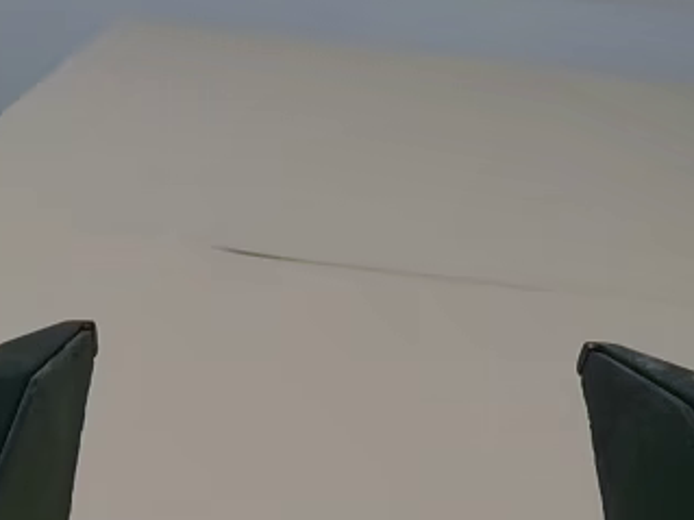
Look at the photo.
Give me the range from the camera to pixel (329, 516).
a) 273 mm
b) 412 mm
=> a
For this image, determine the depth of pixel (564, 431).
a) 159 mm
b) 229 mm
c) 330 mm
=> c
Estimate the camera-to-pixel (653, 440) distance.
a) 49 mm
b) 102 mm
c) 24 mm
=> b
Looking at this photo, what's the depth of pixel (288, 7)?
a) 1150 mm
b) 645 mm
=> a
